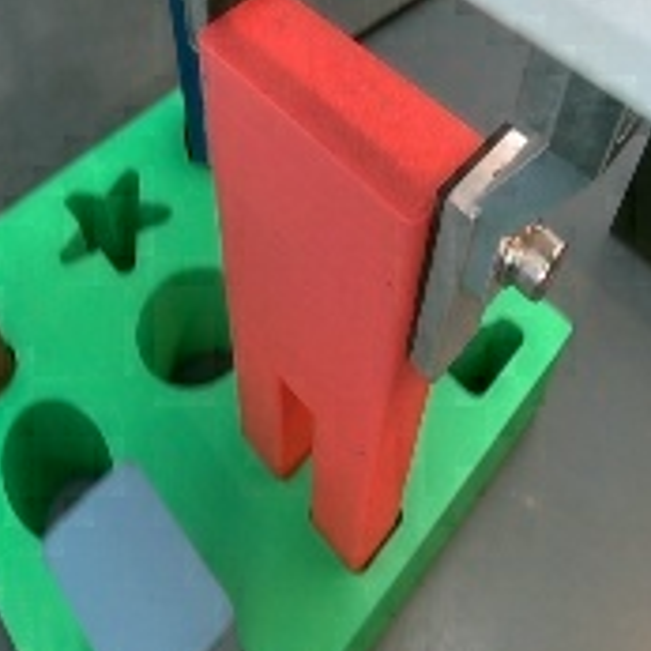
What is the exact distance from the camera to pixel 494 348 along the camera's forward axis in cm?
27.6

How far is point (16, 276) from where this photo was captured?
27.0 centimetres

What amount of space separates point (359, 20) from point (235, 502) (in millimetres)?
330

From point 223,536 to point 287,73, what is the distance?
0.133m

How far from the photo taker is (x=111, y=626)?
0.486ft

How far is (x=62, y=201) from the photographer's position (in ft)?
0.964

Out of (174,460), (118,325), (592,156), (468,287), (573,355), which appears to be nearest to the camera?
(592,156)

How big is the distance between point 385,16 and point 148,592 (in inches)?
16.03

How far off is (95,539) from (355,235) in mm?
98

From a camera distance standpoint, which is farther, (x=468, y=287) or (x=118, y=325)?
(x=118, y=325)

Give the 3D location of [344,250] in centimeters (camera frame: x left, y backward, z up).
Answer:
(-0.4, -12.8, 1.2)

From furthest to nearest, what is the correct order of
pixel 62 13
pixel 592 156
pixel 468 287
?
pixel 62 13
pixel 468 287
pixel 592 156

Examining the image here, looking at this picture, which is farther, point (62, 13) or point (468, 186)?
point (62, 13)

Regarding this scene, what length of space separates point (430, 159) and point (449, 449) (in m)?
0.134

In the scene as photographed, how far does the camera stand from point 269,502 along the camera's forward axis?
0.220 m

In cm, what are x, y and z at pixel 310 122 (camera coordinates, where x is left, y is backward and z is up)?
(0.3, -12.2, 3.1)

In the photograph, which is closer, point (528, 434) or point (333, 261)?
point (333, 261)

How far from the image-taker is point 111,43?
363 millimetres

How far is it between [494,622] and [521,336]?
0.307 feet

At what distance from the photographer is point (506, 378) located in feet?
0.823

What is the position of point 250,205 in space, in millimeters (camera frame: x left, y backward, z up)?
(19, -150, 23)

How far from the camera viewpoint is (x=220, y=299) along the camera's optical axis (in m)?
0.288

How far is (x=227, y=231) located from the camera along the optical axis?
6.52 inches
